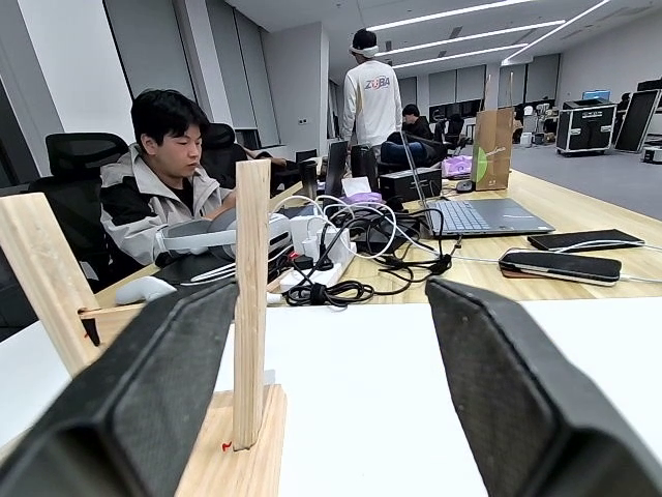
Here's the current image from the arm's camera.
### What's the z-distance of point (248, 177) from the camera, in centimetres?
I'd say 21.7 centimetres.

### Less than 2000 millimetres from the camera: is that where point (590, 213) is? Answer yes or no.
Yes

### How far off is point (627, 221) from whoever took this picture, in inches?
Maybe 26.7 inches.

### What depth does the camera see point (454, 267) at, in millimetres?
Estimated at 573 millimetres.

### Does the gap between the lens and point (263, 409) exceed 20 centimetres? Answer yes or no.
Yes

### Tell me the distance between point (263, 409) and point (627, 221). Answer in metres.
Straight line: 0.839 metres.

